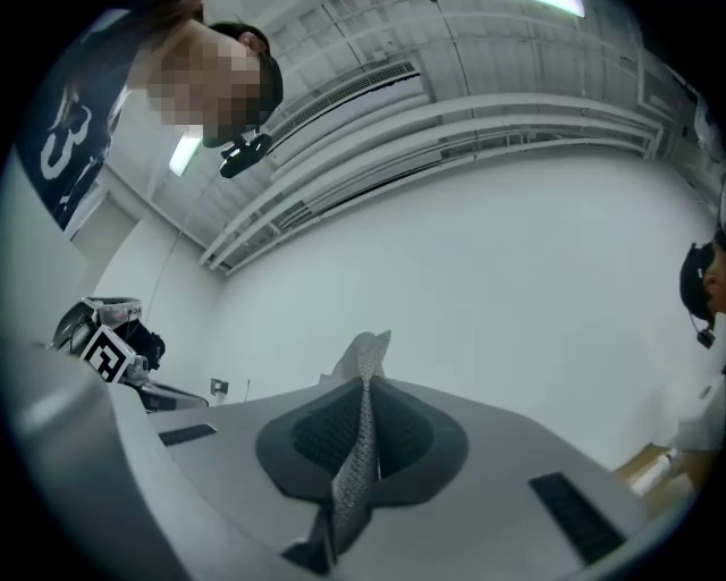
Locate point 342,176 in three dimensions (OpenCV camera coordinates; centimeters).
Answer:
(-19.9, -94.0, 124.0)

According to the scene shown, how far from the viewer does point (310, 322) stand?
106.1cm

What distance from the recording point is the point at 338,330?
928mm

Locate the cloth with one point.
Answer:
[360, 448]

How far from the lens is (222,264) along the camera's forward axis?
7.696ft

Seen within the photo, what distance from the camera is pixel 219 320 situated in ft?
6.24

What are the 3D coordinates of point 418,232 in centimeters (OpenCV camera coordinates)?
(32.0, -37.1, 101.2)

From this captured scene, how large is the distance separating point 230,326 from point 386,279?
72.69 inches

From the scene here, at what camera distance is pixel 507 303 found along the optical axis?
1.928ft

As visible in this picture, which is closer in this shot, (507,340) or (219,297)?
(507,340)

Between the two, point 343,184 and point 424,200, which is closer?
point 424,200

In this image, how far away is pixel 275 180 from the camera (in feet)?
4.28

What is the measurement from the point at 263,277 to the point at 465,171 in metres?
2.17

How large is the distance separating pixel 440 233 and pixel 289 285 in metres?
1.21

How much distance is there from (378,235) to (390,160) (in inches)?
26.98

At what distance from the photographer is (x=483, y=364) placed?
1.742 feet

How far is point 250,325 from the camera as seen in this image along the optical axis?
4.664ft

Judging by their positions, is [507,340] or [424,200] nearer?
[507,340]
